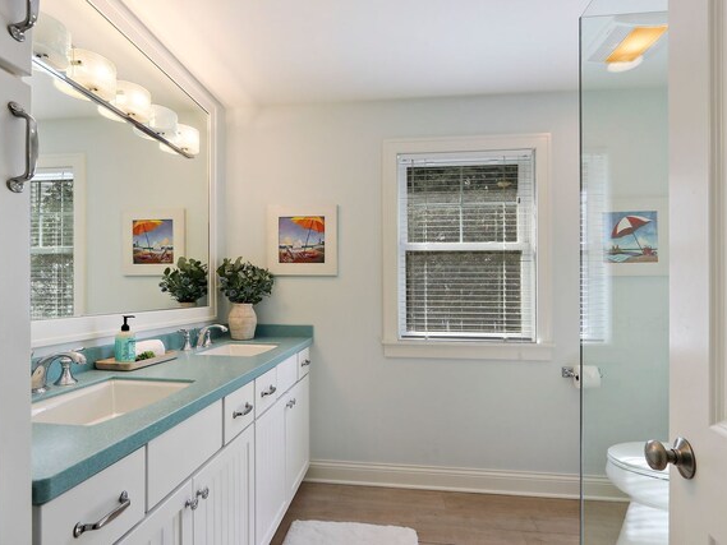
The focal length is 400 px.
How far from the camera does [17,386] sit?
2.02ft

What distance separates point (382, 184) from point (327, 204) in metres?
0.38

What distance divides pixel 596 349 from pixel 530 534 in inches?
46.1

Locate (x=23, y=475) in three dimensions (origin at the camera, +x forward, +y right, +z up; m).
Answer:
(0.63, -0.55, -0.33)

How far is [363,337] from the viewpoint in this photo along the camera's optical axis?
2.59 meters

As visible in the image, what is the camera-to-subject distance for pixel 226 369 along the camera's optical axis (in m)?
1.61

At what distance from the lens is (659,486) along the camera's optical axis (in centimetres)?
117

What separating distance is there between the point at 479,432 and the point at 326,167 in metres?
1.93

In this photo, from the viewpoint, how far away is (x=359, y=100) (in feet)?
8.49

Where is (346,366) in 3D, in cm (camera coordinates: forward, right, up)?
(260, -11, -61)

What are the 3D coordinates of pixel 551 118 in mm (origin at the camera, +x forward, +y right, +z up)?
(2498, 1148, 947)

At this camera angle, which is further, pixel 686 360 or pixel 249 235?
pixel 249 235

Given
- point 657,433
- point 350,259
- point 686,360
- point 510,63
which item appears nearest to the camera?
point 686,360

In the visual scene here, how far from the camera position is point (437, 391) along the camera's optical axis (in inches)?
100

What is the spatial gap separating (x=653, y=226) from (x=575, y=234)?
51.7 inches

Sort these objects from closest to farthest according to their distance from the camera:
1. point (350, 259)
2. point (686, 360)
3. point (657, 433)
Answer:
point (686, 360) < point (657, 433) < point (350, 259)

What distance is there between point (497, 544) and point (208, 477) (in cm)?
151

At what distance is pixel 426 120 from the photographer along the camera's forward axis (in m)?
2.58

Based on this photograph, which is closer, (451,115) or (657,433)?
(657,433)

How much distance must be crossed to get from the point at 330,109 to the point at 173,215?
1210mm

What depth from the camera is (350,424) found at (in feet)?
8.49

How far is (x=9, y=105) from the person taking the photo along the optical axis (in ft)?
1.99

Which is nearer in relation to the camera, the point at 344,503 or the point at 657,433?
the point at 657,433
